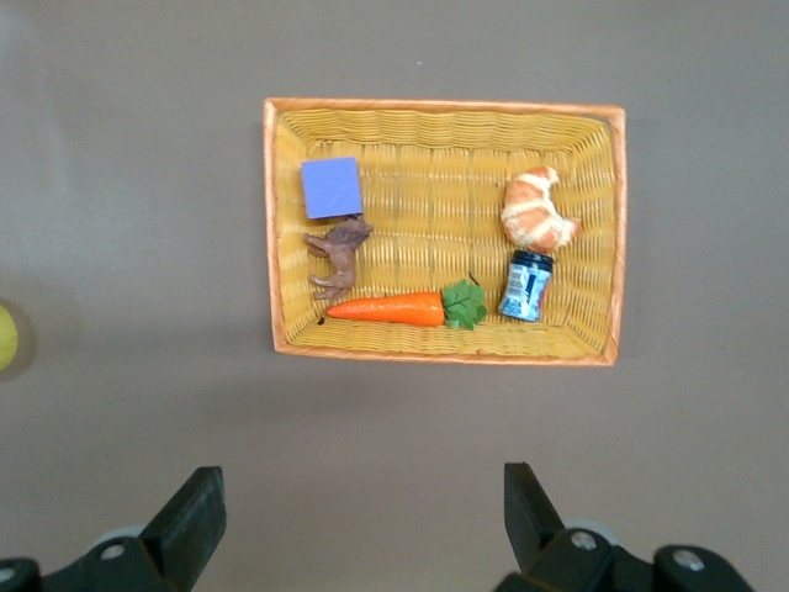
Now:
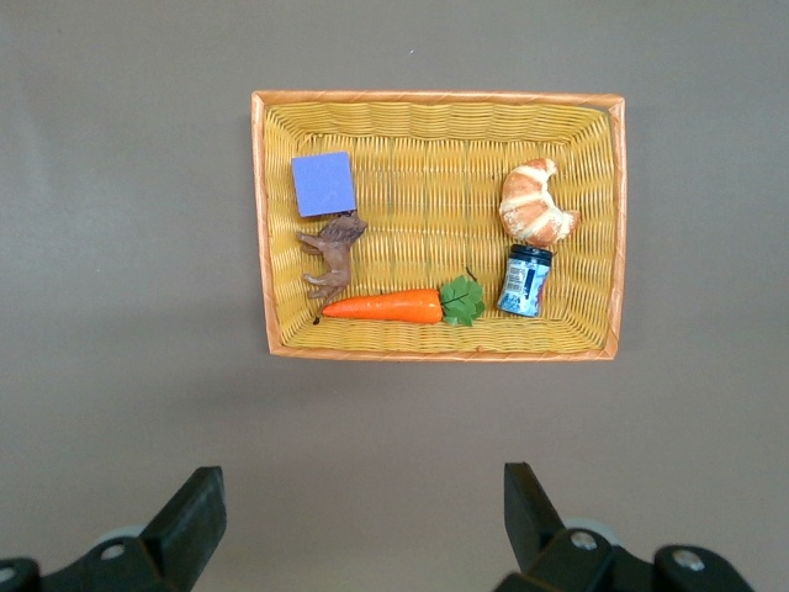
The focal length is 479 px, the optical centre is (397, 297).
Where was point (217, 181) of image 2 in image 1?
[229, 184]
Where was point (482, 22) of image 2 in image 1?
[488, 36]
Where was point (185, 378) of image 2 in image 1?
[193, 374]
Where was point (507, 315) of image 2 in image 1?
[508, 319]
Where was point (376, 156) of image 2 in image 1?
[383, 162]
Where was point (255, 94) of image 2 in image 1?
[268, 101]
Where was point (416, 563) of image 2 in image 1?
[414, 565]
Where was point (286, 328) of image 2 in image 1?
[291, 327]
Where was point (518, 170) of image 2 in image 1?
[520, 178]
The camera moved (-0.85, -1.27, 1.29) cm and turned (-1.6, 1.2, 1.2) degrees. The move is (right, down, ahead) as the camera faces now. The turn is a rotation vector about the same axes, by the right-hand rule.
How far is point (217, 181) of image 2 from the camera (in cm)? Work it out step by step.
Same point in image 1: (229, 184)
Lens distortion: small
With the camera's turn undone = (229, 184) rotated by (1.6, -1.2, -1.2) degrees = (214, 173)
Shift in y = 173 - 181 = -8 px, too small to triangulate
Depth by eye ≈ 56.4 cm
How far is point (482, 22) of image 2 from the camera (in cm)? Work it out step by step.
Same point in image 1: (488, 36)
Lens distortion: small
With the camera's turn undone = (488, 36) rotated by (1.6, -1.2, -1.2) degrees = (473, 18)
Shift in x = 473 - 482 = -9 px, too small to triangulate
Depth by eye ≈ 54.2 cm
